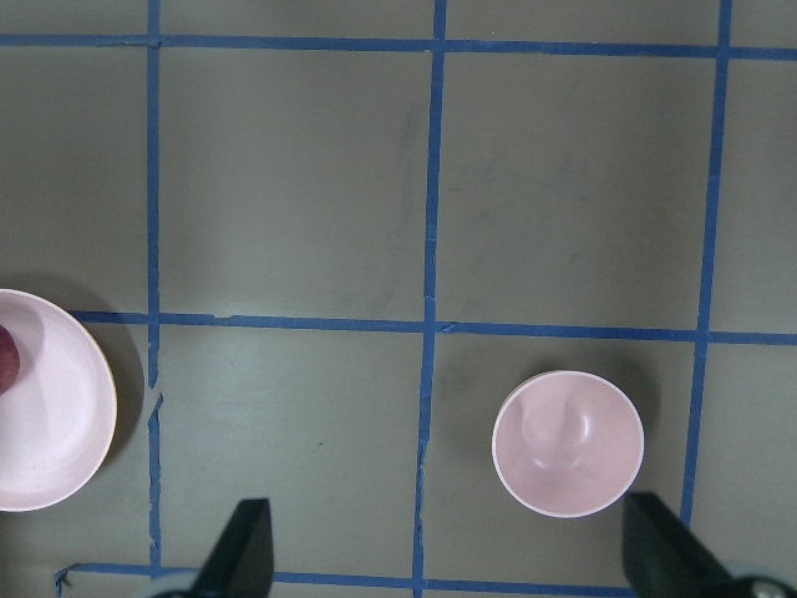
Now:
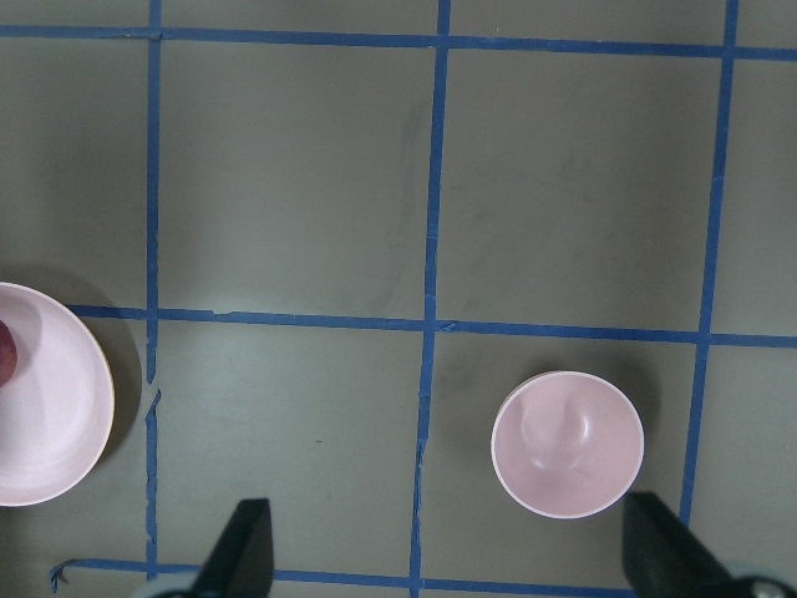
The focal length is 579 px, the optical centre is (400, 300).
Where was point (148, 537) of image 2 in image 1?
[152, 540]
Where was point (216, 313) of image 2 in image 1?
[217, 317]
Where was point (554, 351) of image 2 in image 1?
[554, 351]
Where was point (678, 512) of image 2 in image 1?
[678, 511]
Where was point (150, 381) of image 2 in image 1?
[152, 385]
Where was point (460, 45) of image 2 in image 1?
[456, 49]
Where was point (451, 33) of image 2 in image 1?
[447, 36]
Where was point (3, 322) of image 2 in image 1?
[5, 328]
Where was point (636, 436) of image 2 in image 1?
[637, 435]
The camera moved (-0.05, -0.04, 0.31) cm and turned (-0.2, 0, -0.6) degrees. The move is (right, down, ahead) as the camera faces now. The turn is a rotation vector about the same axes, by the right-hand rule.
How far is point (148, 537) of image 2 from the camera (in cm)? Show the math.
Same point in image 1: (152, 540)
Lens distortion: small
Corrected for the turn = (152, 540) rotated by (0.2, 0, 0.6) degrees = (150, 535)
Disparity in x = 150 - 148 = 2 px, too small to triangulate
Estimated depth ≈ 53.5 cm
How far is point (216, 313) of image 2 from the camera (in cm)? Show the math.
Same point in image 1: (217, 317)
Lens distortion: small
Corrected for the turn = (217, 317) rotated by (0.2, 0, 0.6) degrees = (217, 313)
Disparity in x = 217 - 216 = 1 px, too small to triangulate
Estimated depth ≈ 50.8 cm
